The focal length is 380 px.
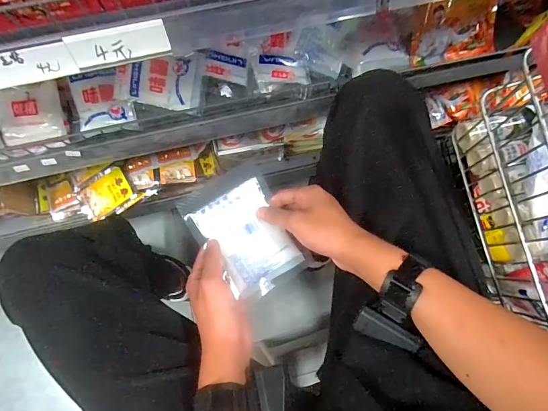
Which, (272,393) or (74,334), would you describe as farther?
(74,334)

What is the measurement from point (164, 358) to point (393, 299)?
1.012ft

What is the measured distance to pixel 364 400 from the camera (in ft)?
1.239

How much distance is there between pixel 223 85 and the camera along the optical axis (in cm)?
58.9

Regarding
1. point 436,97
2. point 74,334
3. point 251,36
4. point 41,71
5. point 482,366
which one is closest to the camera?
point 482,366

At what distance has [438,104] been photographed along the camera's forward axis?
0.779m

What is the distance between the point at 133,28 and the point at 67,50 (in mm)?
67

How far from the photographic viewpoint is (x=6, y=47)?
0.350 m

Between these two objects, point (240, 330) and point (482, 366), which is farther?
point (240, 330)

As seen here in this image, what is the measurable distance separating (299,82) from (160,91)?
0.713ft

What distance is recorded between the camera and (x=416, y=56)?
60.8 centimetres

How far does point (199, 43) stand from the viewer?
0.557 meters

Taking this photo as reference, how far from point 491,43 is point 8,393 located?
4.301 feet

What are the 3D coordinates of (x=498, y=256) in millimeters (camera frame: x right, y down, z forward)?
(289, 65, 484)

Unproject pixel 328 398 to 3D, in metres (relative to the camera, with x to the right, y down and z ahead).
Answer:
(0.056, 0.200, 0.390)

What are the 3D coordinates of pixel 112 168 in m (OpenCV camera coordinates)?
(-0.329, -0.075, 0.766)

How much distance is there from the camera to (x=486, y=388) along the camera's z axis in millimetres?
336

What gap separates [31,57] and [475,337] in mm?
490

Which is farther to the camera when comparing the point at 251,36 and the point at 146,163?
the point at 146,163

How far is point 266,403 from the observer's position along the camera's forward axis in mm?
375

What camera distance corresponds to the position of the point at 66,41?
0.353m

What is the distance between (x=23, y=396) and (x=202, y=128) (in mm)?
874

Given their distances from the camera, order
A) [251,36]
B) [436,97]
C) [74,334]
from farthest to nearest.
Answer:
1. [436,97]
2. [251,36]
3. [74,334]
